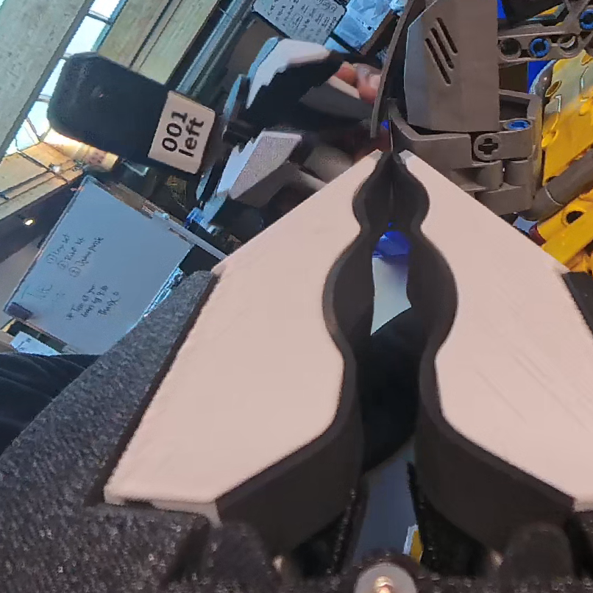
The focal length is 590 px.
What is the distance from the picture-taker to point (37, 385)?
44.4 cm

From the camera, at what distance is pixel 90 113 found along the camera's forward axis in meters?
0.311

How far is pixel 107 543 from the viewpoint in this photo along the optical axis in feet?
0.220

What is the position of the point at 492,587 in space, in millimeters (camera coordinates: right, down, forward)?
(18, 25, 55)

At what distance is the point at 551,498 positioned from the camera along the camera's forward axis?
2.50 inches

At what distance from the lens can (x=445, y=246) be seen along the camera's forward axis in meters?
0.098

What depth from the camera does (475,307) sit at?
0.086m

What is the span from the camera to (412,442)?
39.9 centimetres

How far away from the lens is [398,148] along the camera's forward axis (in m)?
0.150

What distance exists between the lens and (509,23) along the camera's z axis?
14.1cm
